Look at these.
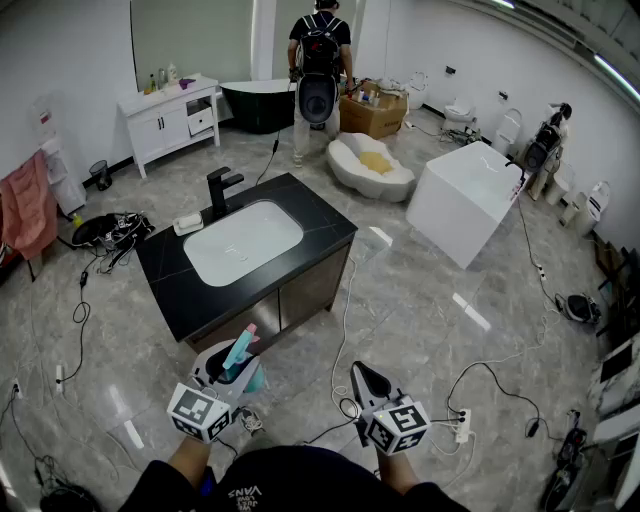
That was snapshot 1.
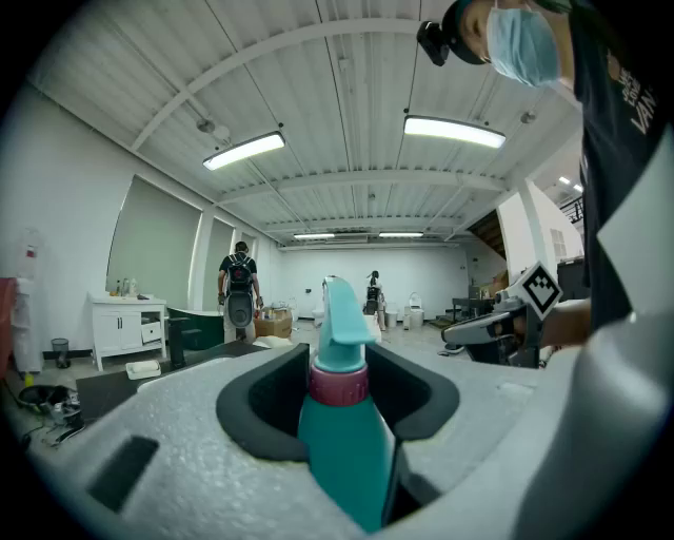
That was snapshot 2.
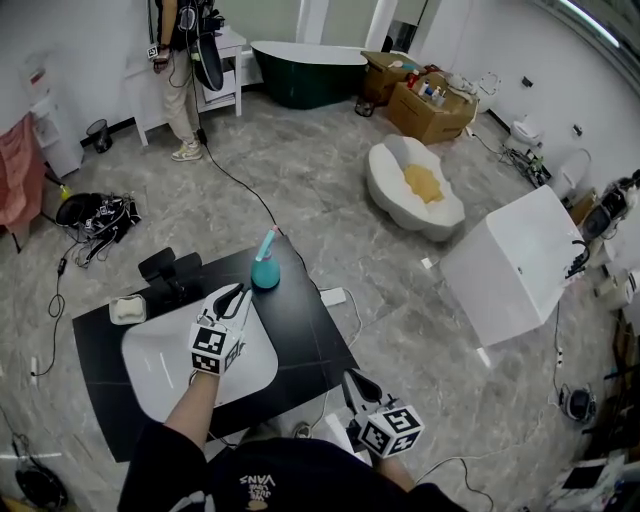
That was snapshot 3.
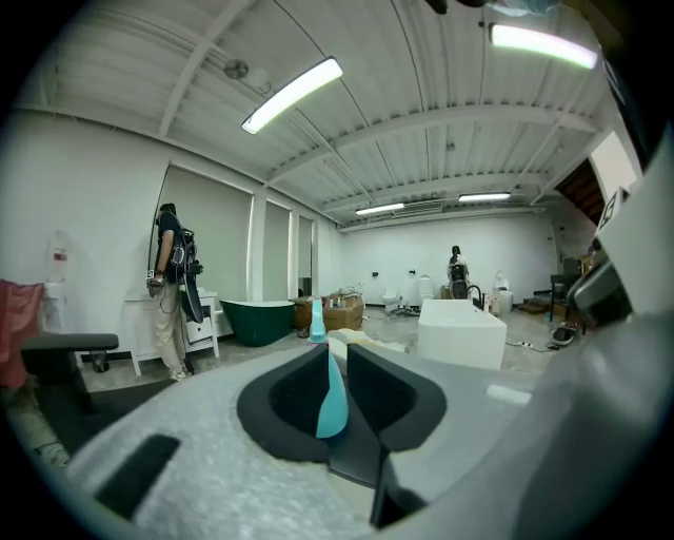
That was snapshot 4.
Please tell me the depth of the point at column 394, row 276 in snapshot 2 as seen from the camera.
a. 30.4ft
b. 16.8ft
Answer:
b. 16.8ft
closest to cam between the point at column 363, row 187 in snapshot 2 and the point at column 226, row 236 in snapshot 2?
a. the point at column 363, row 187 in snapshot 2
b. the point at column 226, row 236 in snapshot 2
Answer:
a. the point at column 363, row 187 in snapshot 2
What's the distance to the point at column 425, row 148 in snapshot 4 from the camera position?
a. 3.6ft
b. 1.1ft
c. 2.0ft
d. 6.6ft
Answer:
d. 6.6ft
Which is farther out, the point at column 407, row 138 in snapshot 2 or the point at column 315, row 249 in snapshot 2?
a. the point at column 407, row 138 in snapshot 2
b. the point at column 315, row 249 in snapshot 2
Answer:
b. the point at column 315, row 249 in snapshot 2
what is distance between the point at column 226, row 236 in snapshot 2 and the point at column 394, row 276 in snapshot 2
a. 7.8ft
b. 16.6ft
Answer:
b. 16.6ft
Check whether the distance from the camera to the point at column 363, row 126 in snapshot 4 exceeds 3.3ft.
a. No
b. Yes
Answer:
b. Yes
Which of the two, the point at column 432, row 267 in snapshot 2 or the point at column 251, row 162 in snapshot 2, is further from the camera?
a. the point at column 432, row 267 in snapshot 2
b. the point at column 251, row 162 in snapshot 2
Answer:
a. the point at column 432, row 267 in snapshot 2
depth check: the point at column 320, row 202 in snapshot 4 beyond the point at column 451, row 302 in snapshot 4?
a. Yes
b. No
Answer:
a. Yes
